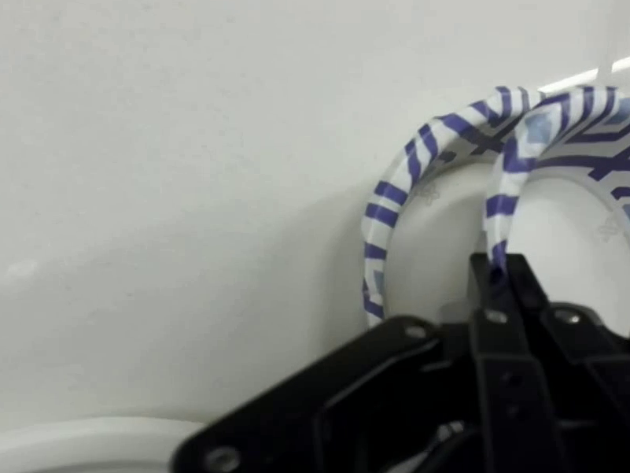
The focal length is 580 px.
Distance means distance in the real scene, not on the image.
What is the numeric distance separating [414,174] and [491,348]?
94 millimetres

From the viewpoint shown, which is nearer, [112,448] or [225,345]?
[112,448]

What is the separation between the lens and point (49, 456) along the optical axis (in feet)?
0.579

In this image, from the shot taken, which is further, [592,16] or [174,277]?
[592,16]

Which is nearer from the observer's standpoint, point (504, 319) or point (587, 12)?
point (504, 319)

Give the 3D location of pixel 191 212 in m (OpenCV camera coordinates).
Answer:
(-0.041, -0.008, 0.202)

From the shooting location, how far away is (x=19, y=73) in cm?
18.1

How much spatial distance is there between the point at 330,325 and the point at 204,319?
0.048 meters

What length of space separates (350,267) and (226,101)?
0.077m

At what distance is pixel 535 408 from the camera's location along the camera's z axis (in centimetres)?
8.6

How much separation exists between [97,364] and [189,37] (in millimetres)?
111

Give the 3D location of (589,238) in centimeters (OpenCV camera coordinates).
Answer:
(11.1, 0.1, 22.1)

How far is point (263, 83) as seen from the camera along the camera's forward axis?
0.683 ft

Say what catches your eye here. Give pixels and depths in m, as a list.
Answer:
- paper bowl (575, 239): 0.221 m
- white counter (119, 145): 0.193 m

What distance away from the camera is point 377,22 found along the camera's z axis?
0.223 m

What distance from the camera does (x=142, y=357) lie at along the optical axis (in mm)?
200

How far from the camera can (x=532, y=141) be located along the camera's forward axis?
16.5 cm

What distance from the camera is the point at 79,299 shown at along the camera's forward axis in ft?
0.630
